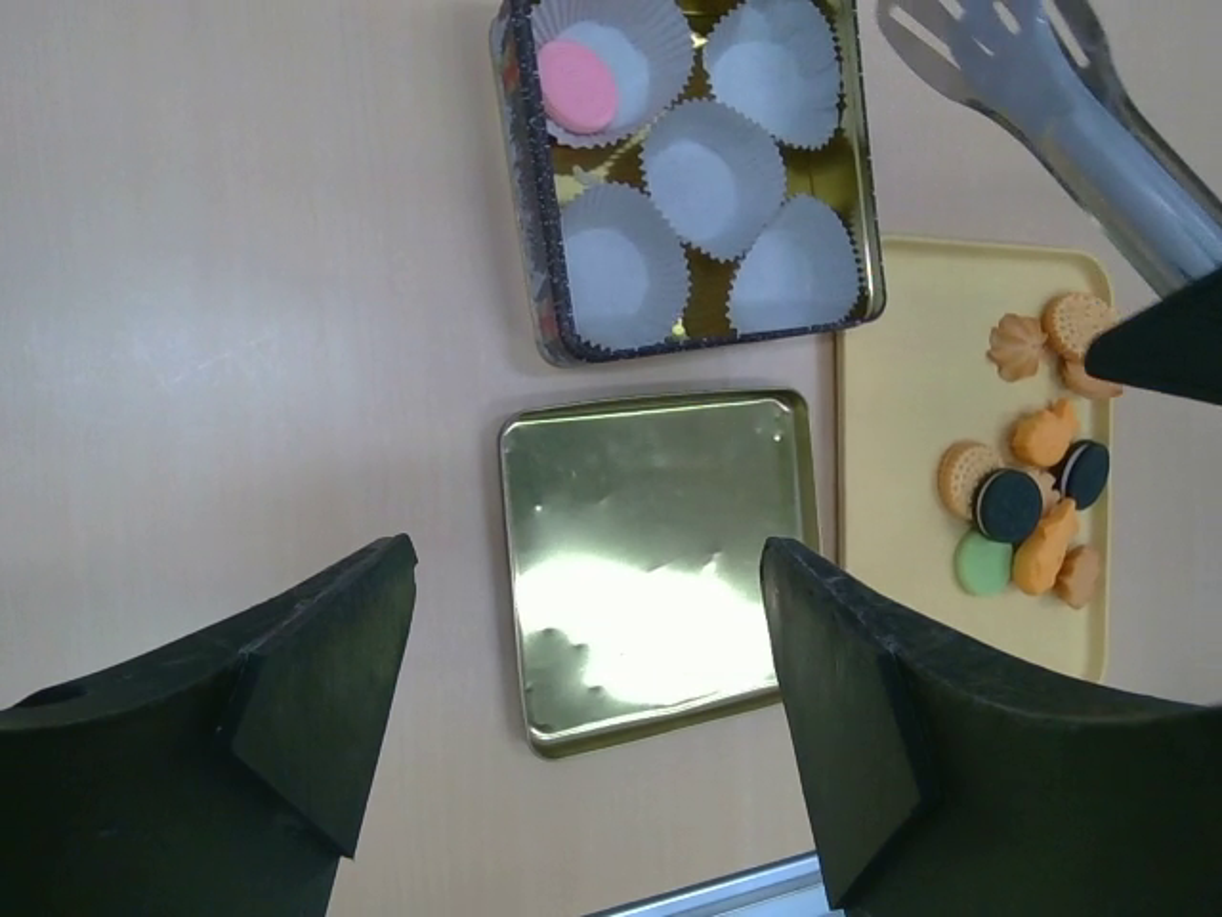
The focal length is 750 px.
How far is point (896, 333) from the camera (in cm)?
44.2
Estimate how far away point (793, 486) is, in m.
0.42
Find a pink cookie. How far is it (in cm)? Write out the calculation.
Location: (579, 85)
Edges: (572, 43), (586, 134)
Span in pixels = √((586 - 572)² + (134 - 43)²) = 92 px
Actual span ≈ 4.3 cm
Depth = focal length × actual span / span in pixels = 750 × 4.3 / 92 = 35.1 cm
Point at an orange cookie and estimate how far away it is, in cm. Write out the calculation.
Location: (965, 467)
Edges: (945, 505), (982, 444)
Span in pixels = √((982 - 945)² + (505 - 444)²) = 71 px
Actual span ≈ 4.4 cm
Depth = focal length × actual span / span in pixels = 750 × 4.4 / 71 = 46.5 cm
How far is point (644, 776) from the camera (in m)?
0.40
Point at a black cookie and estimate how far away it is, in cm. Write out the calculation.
Location: (1007, 507)
Edges: (1008, 470), (1008, 543)
Span in pixels = 543 - 470 = 73 px
Actual span ≈ 4.4 cm
Depth = focal length × actual span / span in pixels = 750 × 4.4 / 73 = 45.2 cm
